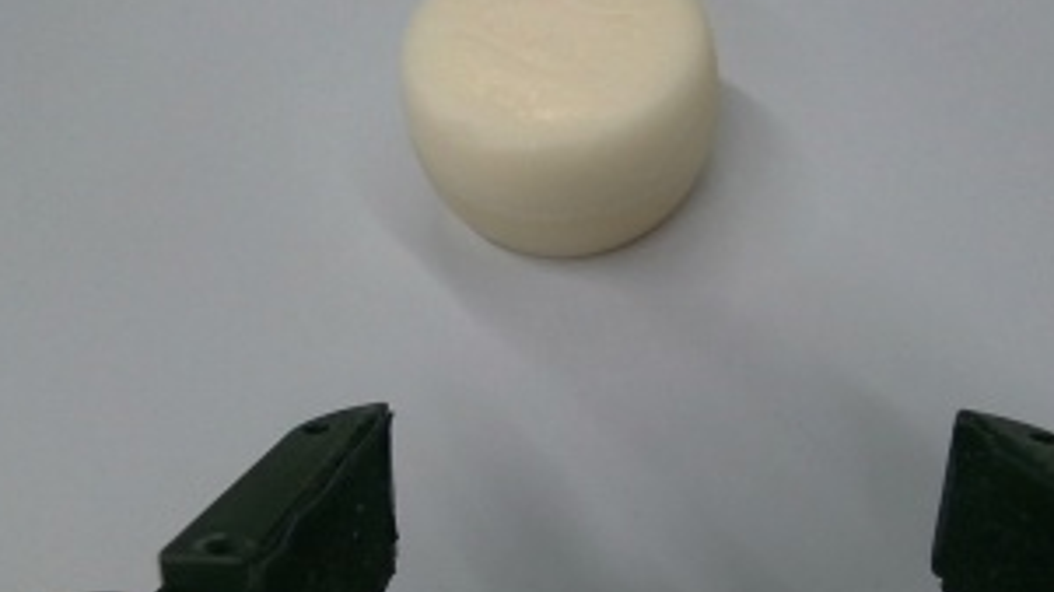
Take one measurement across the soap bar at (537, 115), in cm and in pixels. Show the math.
True size ≈ 6.0 cm
Edge pixels: (407, 115), (716, 115)
Size in pixels = 716 − 407 = 309 px
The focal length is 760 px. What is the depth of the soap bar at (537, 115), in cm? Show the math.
Depth = focal length × true size ÷ size in pixels = 760 × 6.0 ÷ 309 = 14.8 cm
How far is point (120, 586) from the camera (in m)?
0.14
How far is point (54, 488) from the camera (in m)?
0.15
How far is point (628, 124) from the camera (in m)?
0.14
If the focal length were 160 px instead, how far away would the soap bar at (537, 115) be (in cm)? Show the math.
Depth = focal length × true size ÷ size in pixels = 160 × 6.0 ÷ 309 = 3.1 cm
